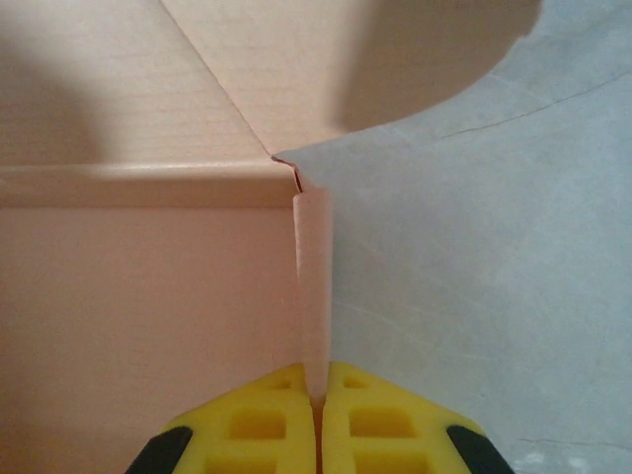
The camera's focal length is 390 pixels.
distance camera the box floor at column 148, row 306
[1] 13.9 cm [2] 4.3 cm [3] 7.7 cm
1
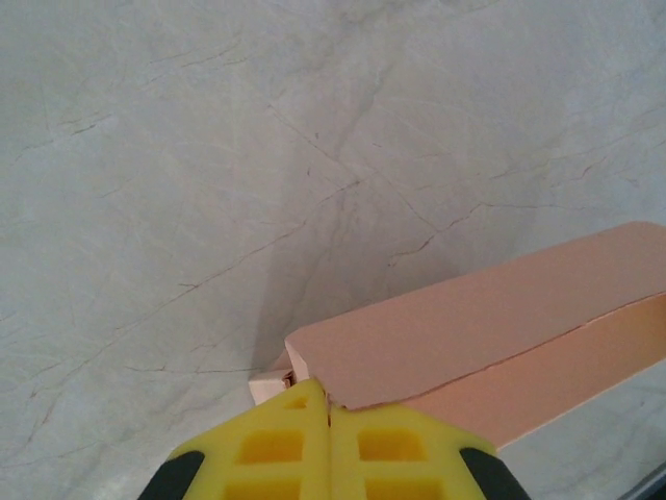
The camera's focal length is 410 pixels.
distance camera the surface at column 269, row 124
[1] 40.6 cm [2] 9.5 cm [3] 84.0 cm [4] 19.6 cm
4
